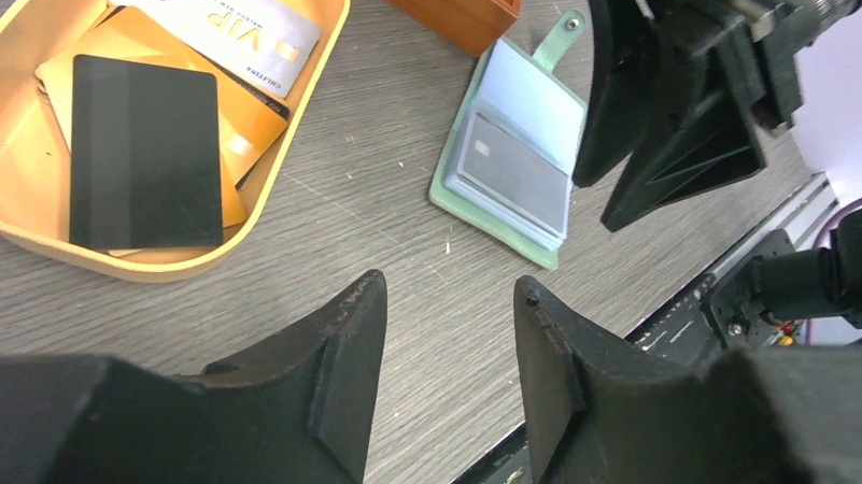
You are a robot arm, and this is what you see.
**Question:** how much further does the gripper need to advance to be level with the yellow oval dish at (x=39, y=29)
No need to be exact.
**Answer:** 9 centimetres.

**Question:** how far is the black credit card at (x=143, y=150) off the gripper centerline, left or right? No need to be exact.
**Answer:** Left: 13 centimetres.

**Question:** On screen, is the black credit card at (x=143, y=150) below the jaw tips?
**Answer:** No.

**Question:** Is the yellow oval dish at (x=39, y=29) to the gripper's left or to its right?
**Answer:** Left.

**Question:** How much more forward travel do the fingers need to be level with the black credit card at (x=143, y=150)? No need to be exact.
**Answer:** 7 centimetres.

